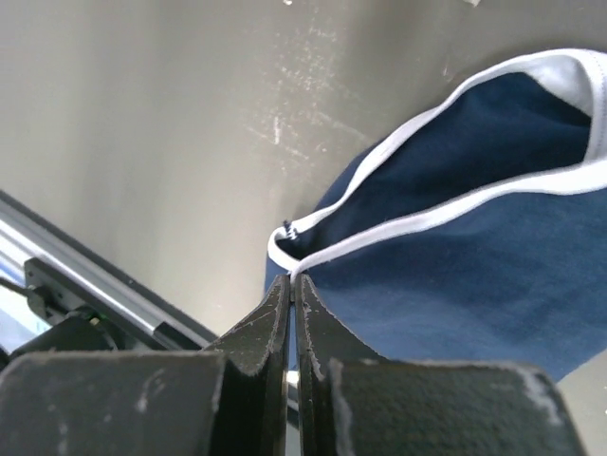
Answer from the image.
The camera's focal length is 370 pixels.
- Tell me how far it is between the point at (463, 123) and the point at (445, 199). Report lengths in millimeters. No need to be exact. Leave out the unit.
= 34
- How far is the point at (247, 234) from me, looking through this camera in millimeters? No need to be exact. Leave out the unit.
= 233
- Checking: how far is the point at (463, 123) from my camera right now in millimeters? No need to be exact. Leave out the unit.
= 156
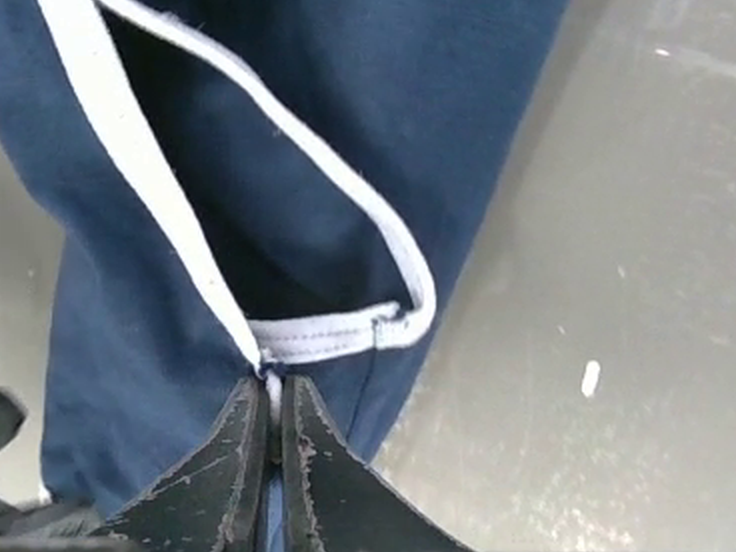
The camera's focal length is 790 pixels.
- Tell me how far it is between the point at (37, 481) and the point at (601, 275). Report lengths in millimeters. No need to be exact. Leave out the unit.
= 176
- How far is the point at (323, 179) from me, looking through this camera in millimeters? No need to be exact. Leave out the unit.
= 145
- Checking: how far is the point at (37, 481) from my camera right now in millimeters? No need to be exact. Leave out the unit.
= 231
